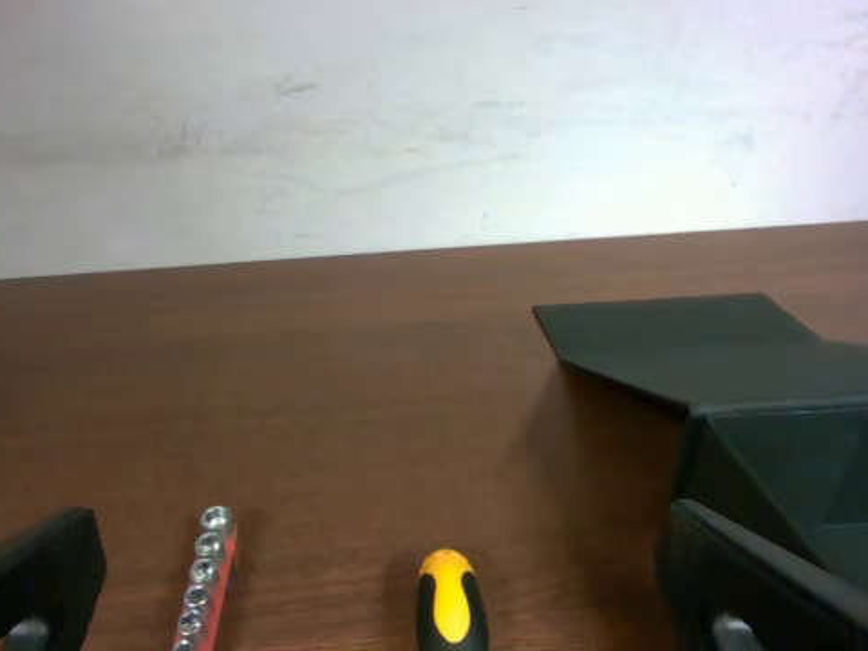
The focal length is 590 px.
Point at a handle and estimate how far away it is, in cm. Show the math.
Position in the image: (451, 615)
Edge pixels: (418, 600), (481, 600)
Size in the image = 481 − 418 = 63 px
Real size ≈ 2.6 cm
Depth = focal length × real size ÷ size in the image = 590 × 2.6 ÷ 63 = 24.3 cm
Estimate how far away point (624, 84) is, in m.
0.551
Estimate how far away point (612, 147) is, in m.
0.577
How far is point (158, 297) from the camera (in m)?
0.544
